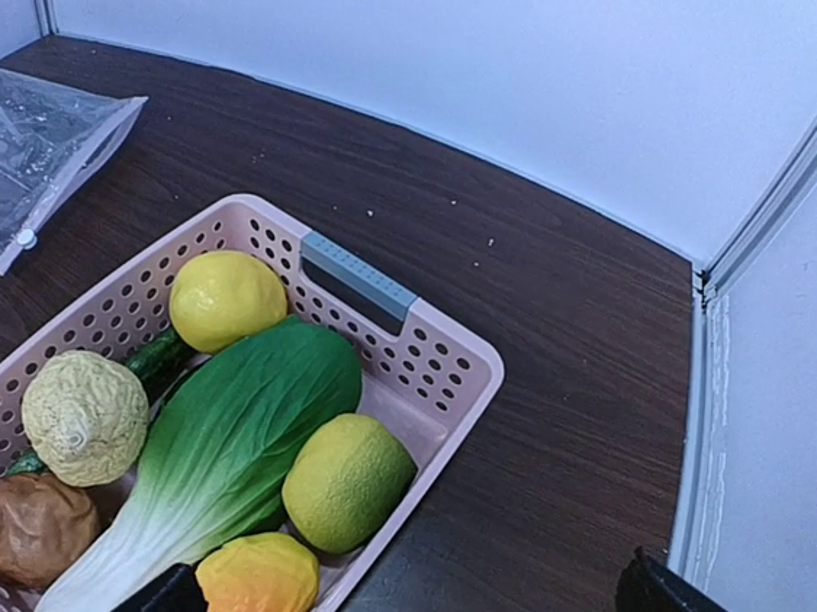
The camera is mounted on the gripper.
(1) If the lemon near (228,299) were knocked straight sideways toward the farther of the photo's left and right edges, which edge would it head for, right or left?
Solution: Right
(2) Relative to the lemon, does the gripper go away from or toward it when sliding slightly right in the camera's view?
Solution: Away from
